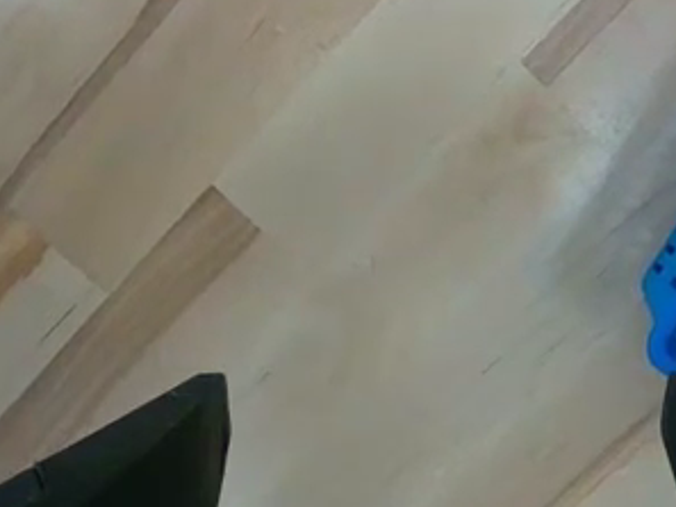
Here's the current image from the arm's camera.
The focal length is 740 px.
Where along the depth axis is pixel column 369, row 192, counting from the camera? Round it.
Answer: About 0.24 meters
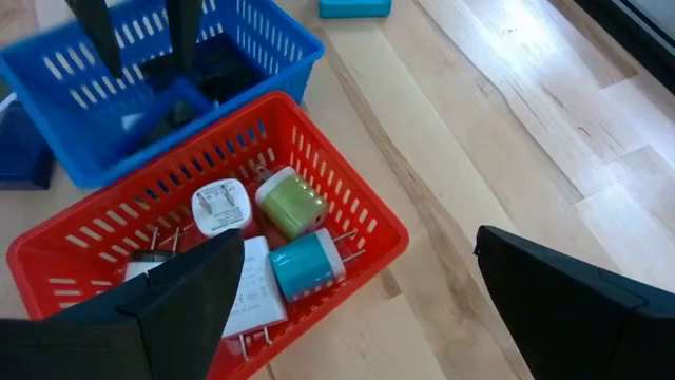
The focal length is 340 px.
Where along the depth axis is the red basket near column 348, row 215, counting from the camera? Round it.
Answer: About 0.20 meters
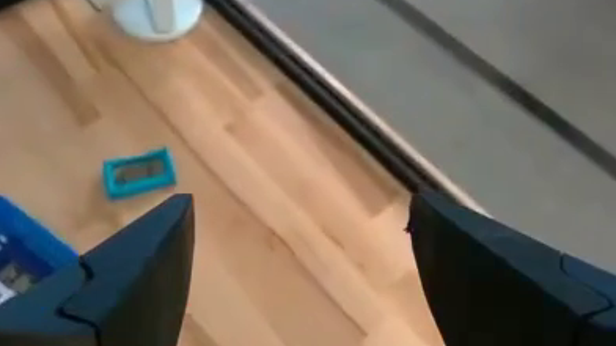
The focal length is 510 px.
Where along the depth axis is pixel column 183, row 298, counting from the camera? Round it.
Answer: About 0.10 meters
